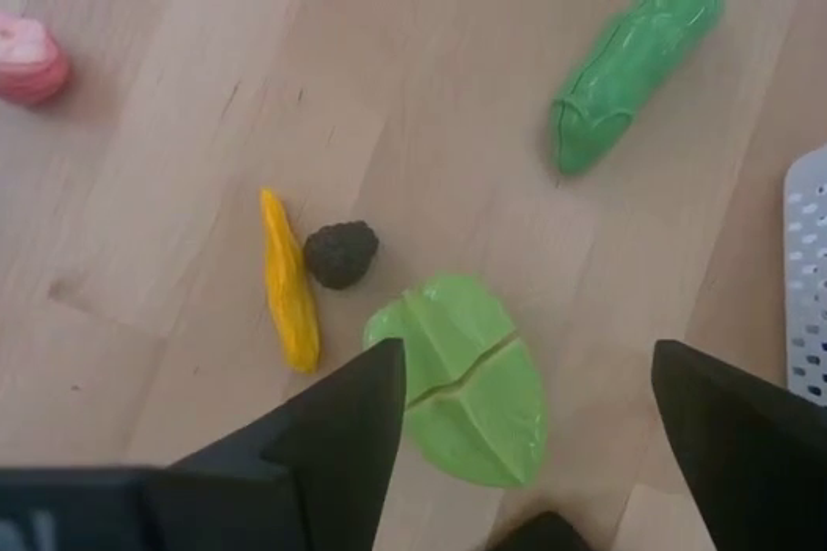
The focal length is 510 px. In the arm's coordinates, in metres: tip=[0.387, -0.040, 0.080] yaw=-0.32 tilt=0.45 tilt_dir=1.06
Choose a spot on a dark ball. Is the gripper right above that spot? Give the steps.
Dark ball: at (341, 245)
Going straight down, the gripper lands at: (487, 351)
Error right in the picture ≈ -0.050 m
Error up in the picture ≈ 0.035 m
Picture right, in the arm's axes = (cos(yaw), sin(yaw)) = (cos(-0.32), sin(-0.32)) = (0.949, -0.315)
Picture up, in the arm's axes = (-sin(yaw), cos(yaw)) = (0.315, 0.949)
Move = error right × picture right + error up × picture up = -0.050 × (0.949, -0.315) + 0.035 × (0.315, 0.949) = (-0.036, 0.049) m
New position = tip + move = (0.387, -0.040) + (-0.036, 0.049) = (0.351, 0.009) m
Distance to move = √((-0.036)² + 0.049²) = 0.061 m
Lined up (within 0.02 m)? 0.061 ≥ 0.02, so no
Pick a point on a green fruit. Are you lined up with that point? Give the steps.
Green fruit: at (474, 423)
Going straight down, the gripper lands at: (487, 351)
Error right in the picture ≈ -0.004 m
Error up in the picture ≈ -0.022 m
Picture right, in the arm's axes = (cos(yaw), sin(yaw)) = (cos(-0.32), sin(-0.32)) = (0.949, -0.315)
Picture up, in the arm's axes = (-sin(yaw), cos(yaw)) = (0.315, 0.949)
Move = error right × picture right + error up × picture up = -0.004 × (0.949, -0.315) + (-0.022) × (0.315, 0.949) = (-0.011, -0.020) m
New position = tip + move = (0.387, -0.040) + (-0.011, -0.020) = (0.376, -0.060) m
Distance to move = √((-0.011)² + (-0.020)²) = 0.023 m
Lined up (within 0.02 m)? 0.023 ≥ 0.02, so no
